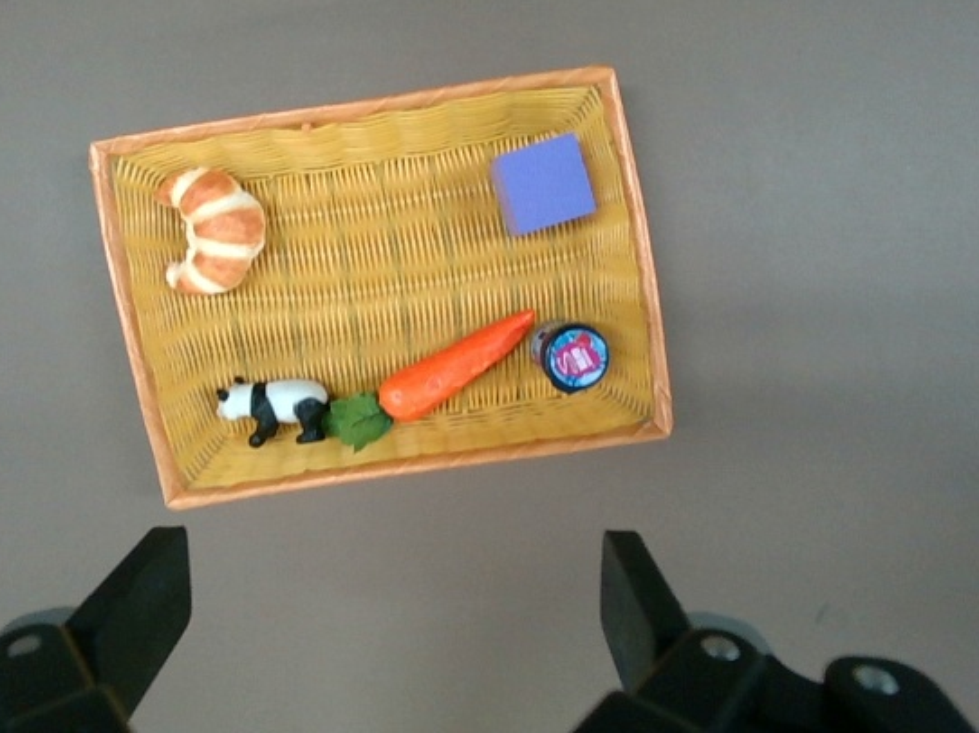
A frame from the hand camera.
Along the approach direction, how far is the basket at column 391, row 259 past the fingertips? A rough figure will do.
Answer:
17 inches
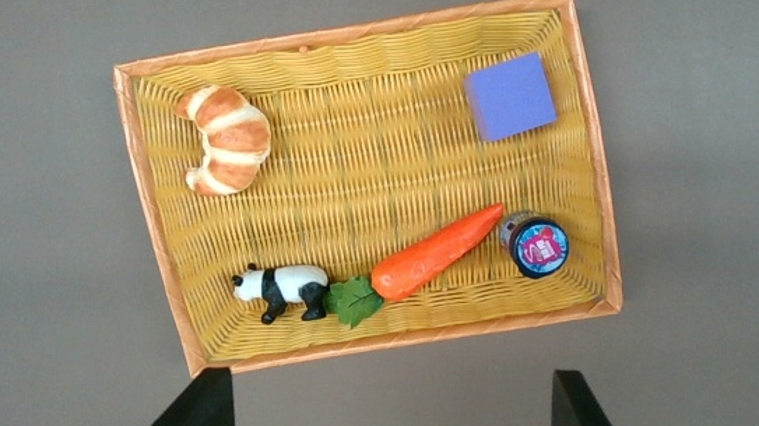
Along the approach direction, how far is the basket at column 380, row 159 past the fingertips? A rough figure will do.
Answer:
14 inches
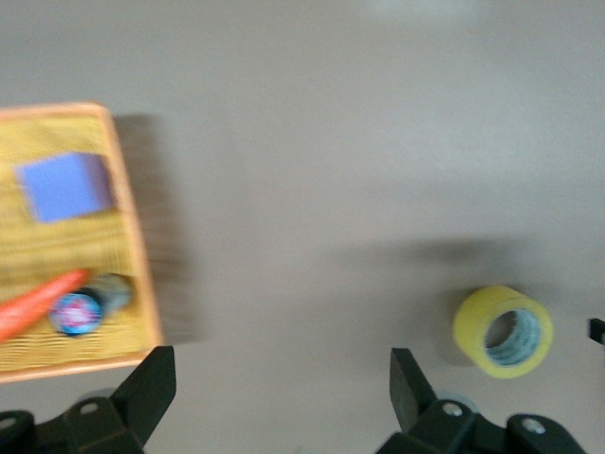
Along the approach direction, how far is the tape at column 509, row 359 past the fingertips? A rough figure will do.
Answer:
11 inches
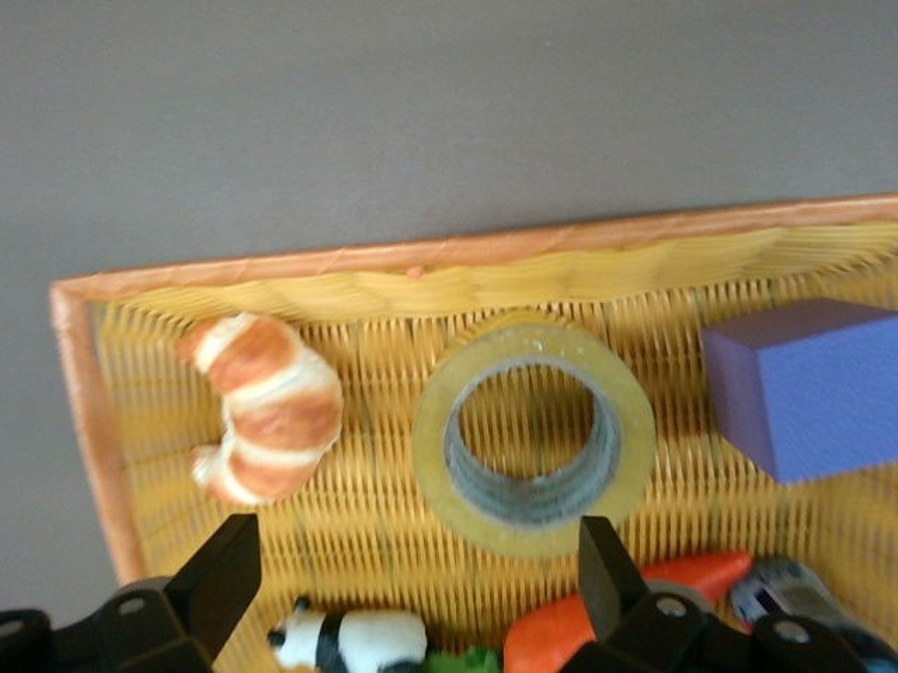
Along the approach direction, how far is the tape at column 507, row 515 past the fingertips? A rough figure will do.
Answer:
4 inches
